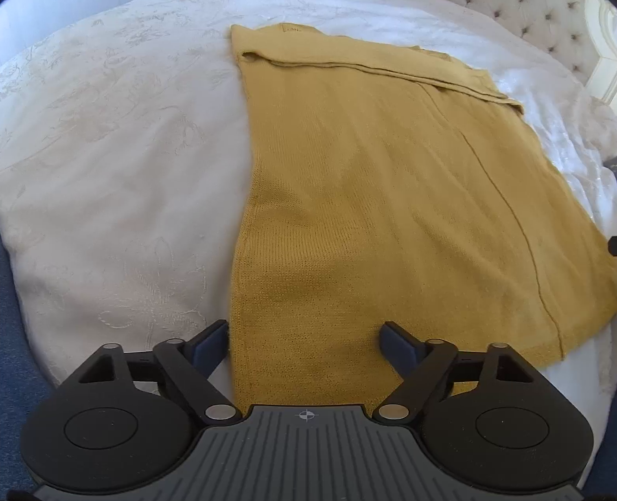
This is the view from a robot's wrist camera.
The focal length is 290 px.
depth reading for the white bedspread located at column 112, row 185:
17.0 centimeters.
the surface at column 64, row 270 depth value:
13.5 centimeters.
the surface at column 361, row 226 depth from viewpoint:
17.0 centimeters.
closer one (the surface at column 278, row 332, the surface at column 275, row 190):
The surface at column 278, row 332.
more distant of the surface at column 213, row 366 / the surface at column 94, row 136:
The surface at column 94, row 136.
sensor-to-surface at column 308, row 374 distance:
12.6 centimeters.
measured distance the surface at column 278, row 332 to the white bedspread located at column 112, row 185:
15.5 centimeters.
